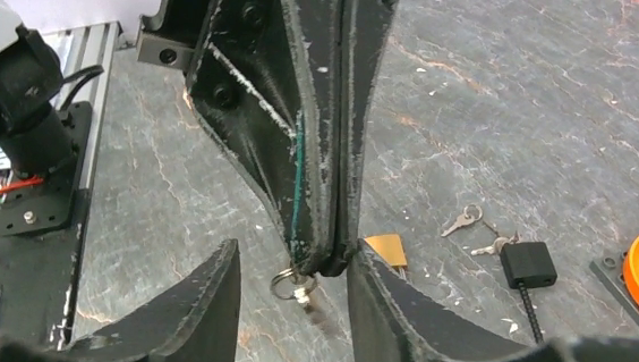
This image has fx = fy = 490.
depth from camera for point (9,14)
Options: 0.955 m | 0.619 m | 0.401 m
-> 0.401 m
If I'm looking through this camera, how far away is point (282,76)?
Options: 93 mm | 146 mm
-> 146 mm
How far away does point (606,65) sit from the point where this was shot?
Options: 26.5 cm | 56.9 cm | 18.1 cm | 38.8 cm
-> 56.9 cm
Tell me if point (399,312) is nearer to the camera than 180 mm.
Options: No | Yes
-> Yes
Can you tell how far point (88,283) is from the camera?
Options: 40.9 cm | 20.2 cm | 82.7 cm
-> 40.9 cm
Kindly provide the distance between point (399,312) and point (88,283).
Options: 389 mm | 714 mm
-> 389 mm
